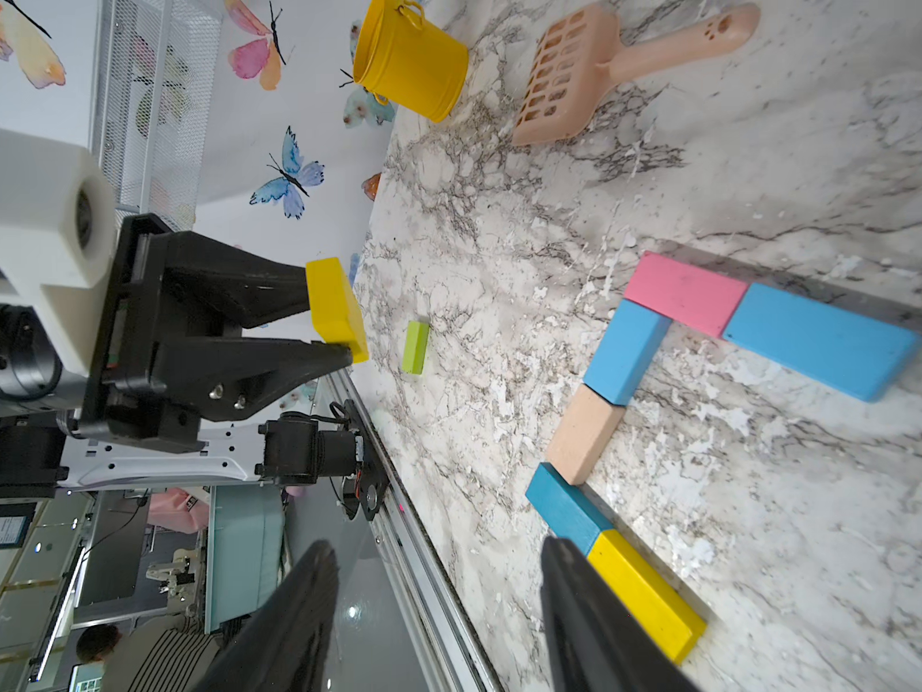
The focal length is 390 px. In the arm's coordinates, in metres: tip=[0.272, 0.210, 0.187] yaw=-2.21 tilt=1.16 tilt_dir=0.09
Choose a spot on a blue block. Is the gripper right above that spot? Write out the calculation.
Blue block: at (847, 349)
Spot straight below the gripper: (743, 517)
Offset right in the picture ≈ 0.054 m
Offset up in the picture ≈ 0.066 m
Picture right, in the arm's axes = (cos(yaw), sin(yaw)) = (cos(-2.21), sin(-2.21)) = (-0.597, -0.803)
Picture up, in the arm's axes = (-sin(yaw), cos(yaw)) = (0.803, -0.597)
Move = offset right × picture right + offset up × picture up = 0.054 × (-0.597, -0.803) + 0.066 × (0.803, -0.597) = (0.021, -0.083) m
Goal = tip + move = (0.272, 0.210) + (0.021, -0.083) = (0.293, 0.127) m
Length of the move = √(0.021² + (-0.083)²) = 0.086 m
Lined up (within 0.02 m)? 0.086 ≥ 0.02, so no
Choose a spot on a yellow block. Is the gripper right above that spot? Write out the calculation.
Yellow block: at (654, 604)
Spot straight below the gripper: (743, 517)
Offset right in the picture ≈ -0.043 m
Offset up in the picture ≈ -0.042 m
Picture right, in the arm's axes = (cos(yaw), sin(yaw)) = (cos(-2.21), sin(-2.21)) = (-0.597, -0.803)
Picture up, in the arm's axes = (-sin(yaw), cos(yaw)) = (0.803, -0.597)
Move = offset right × picture right + offset up × picture up = -0.043 × (-0.597, -0.803) + (-0.042) × (0.803, -0.597) = (-0.008, 0.060) m
Goal = tip + move = (0.272, 0.210) + (-0.008, 0.060) = (0.264, 0.270) m
Length of the move = √((-0.008)² + 0.060²) = 0.061 m
Lined up (within 0.02 m)? 0.061 ≥ 0.02, so no
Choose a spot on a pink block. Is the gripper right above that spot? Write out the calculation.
Pink block: at (697, 296)
Spot straight below the gripper: (743, 517)
Offset right in the picture ≈ 0.005 m, after correcting for the viewing angle (in raw pixels, the point is left of the landing spot)
Offset up in the picture ≈ 0.105 m
Picture right, in the arm's axes = (cos(yaw), sin(yaw)) = (cos(-2.21), sin(-2.21)) = (-0.597, -0.803)
Picture up, in the arm's axes = (-sin(yaw), cos(yaw)) = (0.803, -0.597)
Move = offset right × picture right + offset up × picture up = 0.005 × (-0.597, -0.803) + 0.105 × (0.803, -0.597) = (0.081, -0.067) m
Goal = tip + move = (0.272, 0.210) + (0.081, -0.067) = (0.353, 0.143) m
Length of the move = √(0.081² + (-0.067)²) = 0.105 m
Lined up (within 0.02 m)? 0.105 ≥ 0.02, so no
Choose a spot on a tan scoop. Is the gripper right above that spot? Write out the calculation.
Tan scoop: at (582, 61)
Spot straight below the gripper: (743, 517)
Offset right in the picture ≈ -0.035 m
Offset up in the picture ≈ 0.293 m
Picture right, in the arm's axes = (cos(yaw), sin(yaw)) = (cos(-2.21), sin(-2.21)) = (-0.597, -0.803)
Picture up, in the arm's axes = (-sin(yaw), cos(yaw)) = (0.803, -0.597)
Move = offset right × picture right + offset up × picture up = -0.035 × (-0.597, -0.803) + 0.293 × (0.803, -0.597) = (0.256, -0.147) m
Goal = tip + move = (0.272, 0.210) + (0.256, -0.147) = (0.528, 0.063) m
Length of the move = √(0.256² + (-0.147)²) = 0.295 m
Lined up (within 0.02 m)? 0.295 ≥ 0.02, so no
